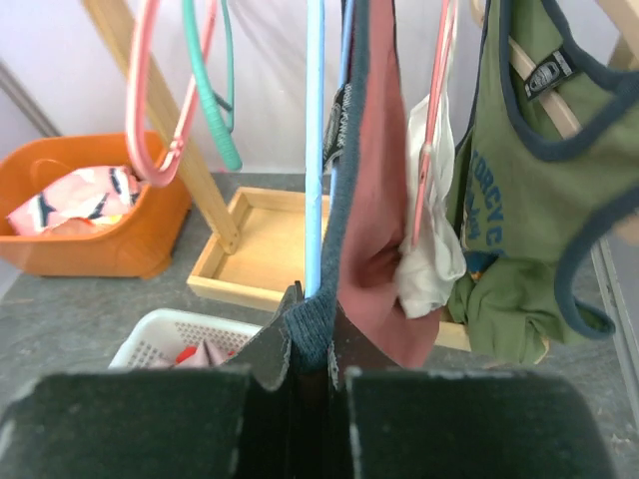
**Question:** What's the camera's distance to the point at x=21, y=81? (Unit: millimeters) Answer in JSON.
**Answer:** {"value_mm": 851}

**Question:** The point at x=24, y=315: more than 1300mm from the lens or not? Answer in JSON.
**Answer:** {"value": false}

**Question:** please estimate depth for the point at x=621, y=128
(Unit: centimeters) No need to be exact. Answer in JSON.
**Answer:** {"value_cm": 24}

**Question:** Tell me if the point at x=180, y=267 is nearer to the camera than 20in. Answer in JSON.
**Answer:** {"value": false}

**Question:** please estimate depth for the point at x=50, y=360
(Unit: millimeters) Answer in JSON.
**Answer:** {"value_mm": 689}

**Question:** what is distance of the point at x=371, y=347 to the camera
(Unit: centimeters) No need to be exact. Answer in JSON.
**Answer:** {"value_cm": 9}

